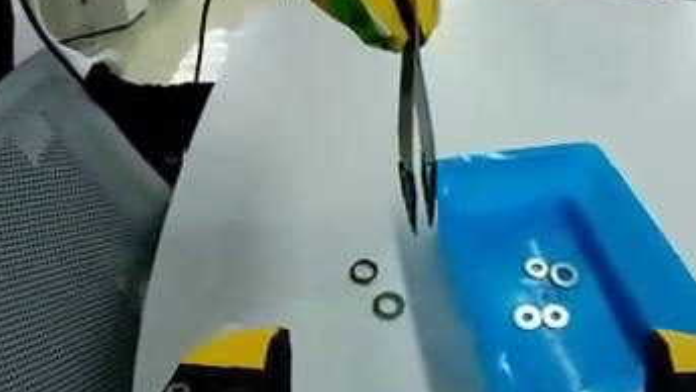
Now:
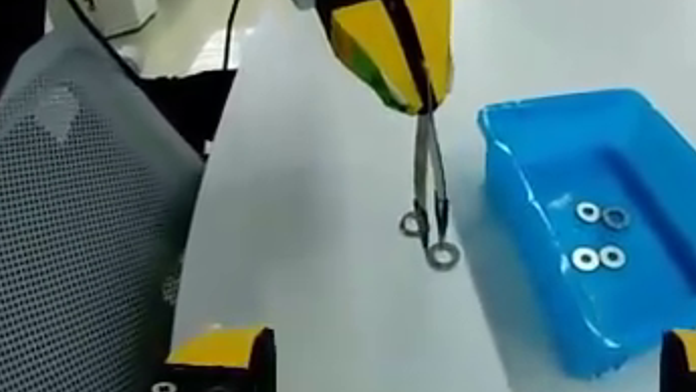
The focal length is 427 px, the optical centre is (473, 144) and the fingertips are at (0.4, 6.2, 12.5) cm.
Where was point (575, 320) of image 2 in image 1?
[511, 380]
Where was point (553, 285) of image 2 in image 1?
[492, 344]
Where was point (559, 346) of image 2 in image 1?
out of view
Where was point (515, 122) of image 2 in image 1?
[466, 175]
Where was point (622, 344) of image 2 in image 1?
out of view
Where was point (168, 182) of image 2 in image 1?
[134, 214]
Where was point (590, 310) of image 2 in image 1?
[526, 370]
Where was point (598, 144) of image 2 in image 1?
[552, 197]
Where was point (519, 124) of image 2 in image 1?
[471, 177]
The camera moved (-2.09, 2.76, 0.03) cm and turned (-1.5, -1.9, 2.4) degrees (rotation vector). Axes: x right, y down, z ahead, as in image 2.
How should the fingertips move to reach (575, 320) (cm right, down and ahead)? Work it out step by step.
Same point in image 1: (511, 380)
Lens distortion: too large to triangulate
Depth by eye ~ 16.4 cm
Right of the camera ~ 4.3 cm
Down from the camera ~ 7.3 cm
From the fingertips = (right, down, depth) - fingertips = (4.3, 7.3, 16.4) - (0.4, 6.2, 12.5) = (3.9, 1.1, 3.9) cm
Would closing now pinch that exact spot? no
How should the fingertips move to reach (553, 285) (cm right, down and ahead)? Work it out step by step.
Same point in image 1: (492, 344)
Lens distortion: too large to triangulate
Depth by eye ~ 18.7 cm
Right of the camera ~ 3.7 cm
Down from the camera ~ 6.5 cm
From the fingertips = (right, down, depth) - fingertips = (3.7, 6.5, 18.7) - (0.4, 6.2, 12.5) = (3.3, 0.3, 6.2) cm
Would closing now pinch that exact spot? no
